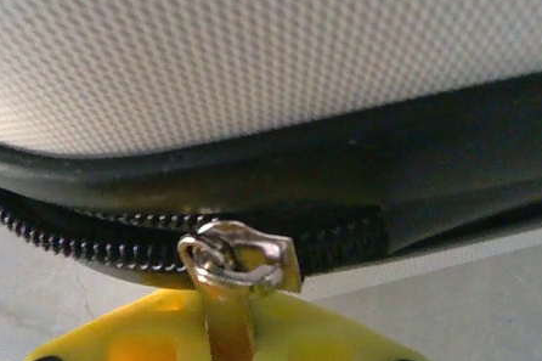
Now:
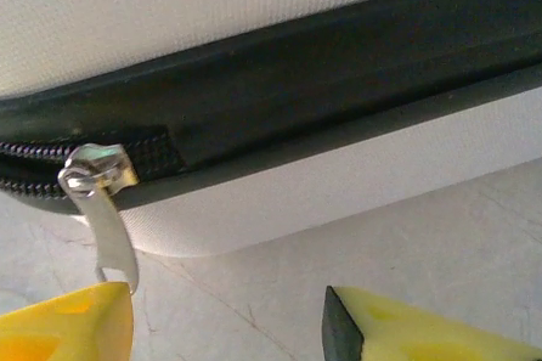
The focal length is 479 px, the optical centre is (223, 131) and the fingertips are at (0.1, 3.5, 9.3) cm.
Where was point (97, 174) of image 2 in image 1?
[242, 271]
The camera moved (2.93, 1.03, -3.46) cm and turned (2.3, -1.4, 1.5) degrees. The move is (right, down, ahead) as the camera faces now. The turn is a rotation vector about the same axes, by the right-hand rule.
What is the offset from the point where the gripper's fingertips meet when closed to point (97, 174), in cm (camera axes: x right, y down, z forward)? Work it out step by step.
In image 1: (242, 271)
Lens distortion: small
With the camera's turn undone = (242, 271) rotated by (-2.3, 1.4, -1.5) degrees = (258, 292)
Parallax in x = 258 − 97 = 161 px
Pixels from centre = 258 − 223 = 35 px
Depth = (focal length × move right − pixels from centre × move ahead) ÷ parallax = (479 × 2.93 − 35 × (-3.46)) ÷ 161 = (1403.47 − (-121.1)) ÷ 161 = 1524.57 ÷ 161 = 9.5 cm
Right of the camera = (x − centre x) × depth ÷ focal length = (97 − 223) × 9.5 ÷ 479 = -2.5 cm
Down from the camera = (y − centre y) × depth ÷ focal length = (174 − 131) × 9.5 ÷ 479 = 0.9 cm
From the fingertips = (right, down, depth) − fingertips = (-2.5, 0.9, 9.5) − (0.1, 3.5, 9.3) = (-2.6, -2.6, 0.2) cm
Between the fingers? no
